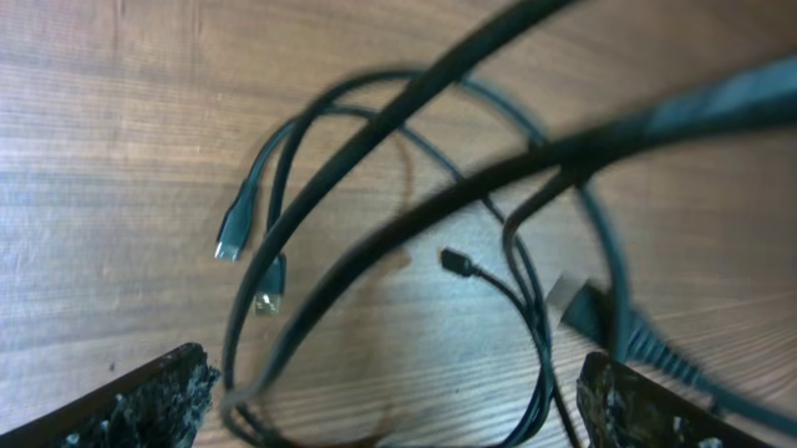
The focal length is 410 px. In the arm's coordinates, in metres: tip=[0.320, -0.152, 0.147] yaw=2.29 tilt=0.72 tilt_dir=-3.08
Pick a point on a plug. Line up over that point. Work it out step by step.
Plug: pixel (272, 281)
Spot straight below the gripper: (267, 301)
Offset right in the picture ~ 0.002 m
Offset up in the picture ~ 0.011 m
Picture right, in the arm's axes = (cos(yaw), sin(yaw)) = (cos(2.29), sin(2.29)) = (-0.659, 0.752)
Picture up, in the arm's axes = (-sin(yaw), cos(yaw)) = (-0.752, -0.659)
Move = offset right * picture right + offset up * picture up = 0.002 * (-0.659, 0.752) + 0.011 * (-0.752, -0.659) = (-0.010, -0.006) m
New position = tip + move = (0.320, -0.152) + (-0.010, -0.006) = (0.310, -0.158) m
Length of the move = sqrt((-0.010)**2 + (-0.006)**2) = 0.012 m
Lined up before moving (within 0.02 m)? 0.012 < 0.02, so yes
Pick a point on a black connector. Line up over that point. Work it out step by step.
Black connector: pixel (239, 217)
Spot straight below the gripper: (267, 301)
Offset right in the picture ~ -0.018 m
Offset up in the picture ~ 0.048 m
Picture right, in the arm's axes = (cos(yaw), sin(yaw)) = (cos(2.29), sin(2.29)) = (-0.659, 0.752)
Picture up, in the arm's axes = (-sin(yaw), cos(yaw)) = (-0.752, -0.659)
Move = offset right * picture right + offset up * picture up = -0.018 * (-0.659, 0.752) + 0.048 * (-0.752, -0.659) = (-0.024, -0.045) m
New position = tip + move = (0.320, -0.152) + (-0.024, -0.045) = (0.296, -0.197) m
Length of the move = sqrt((-0.024)**2 + (-0.045)**2) = 0.051 m
Lined up before moving (within 0.02 m)? 0.051 >= 0.02, so no
